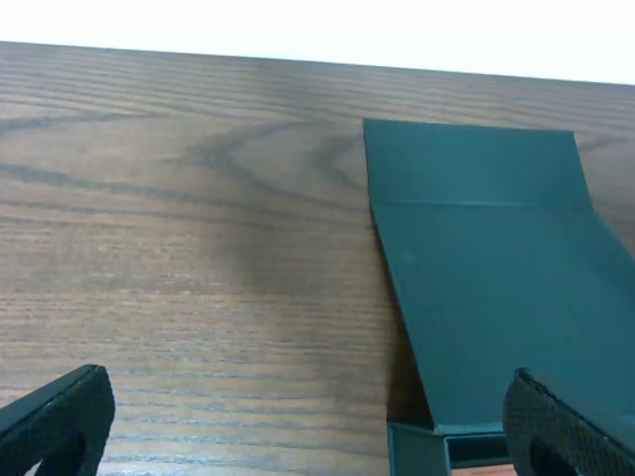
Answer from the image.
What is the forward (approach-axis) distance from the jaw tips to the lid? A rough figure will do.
roughly 7 in
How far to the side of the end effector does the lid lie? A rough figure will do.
6 in right
